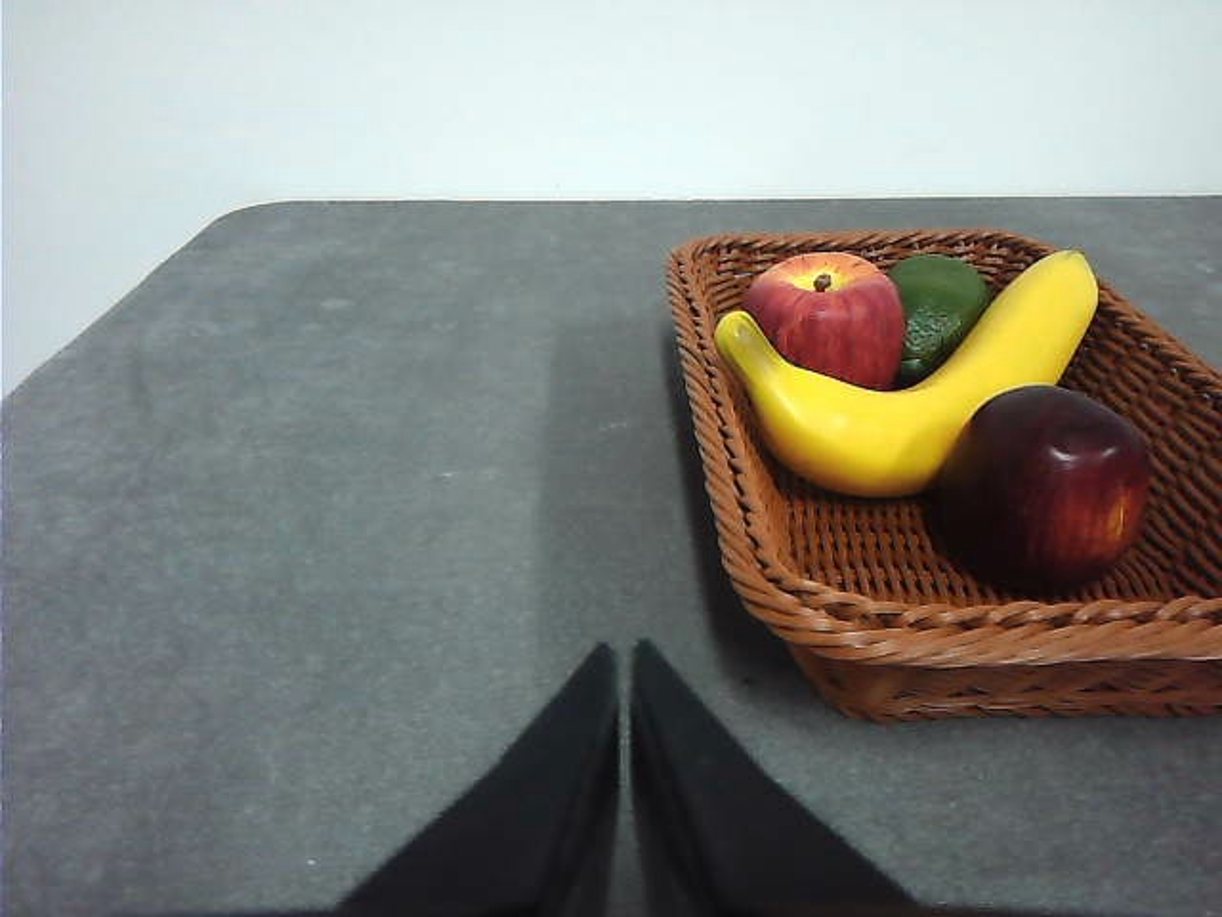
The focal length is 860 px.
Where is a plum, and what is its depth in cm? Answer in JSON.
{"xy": [1049, 480], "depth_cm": 26.6}
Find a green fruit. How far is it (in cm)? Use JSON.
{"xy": [942, 304], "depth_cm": 38.0}
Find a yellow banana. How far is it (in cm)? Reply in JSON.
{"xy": [913, 392], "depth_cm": 32.7}
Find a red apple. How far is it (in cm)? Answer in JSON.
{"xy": [825, 316], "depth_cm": 33.7}
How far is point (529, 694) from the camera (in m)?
0.267
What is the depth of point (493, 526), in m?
0.336
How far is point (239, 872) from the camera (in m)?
0.218
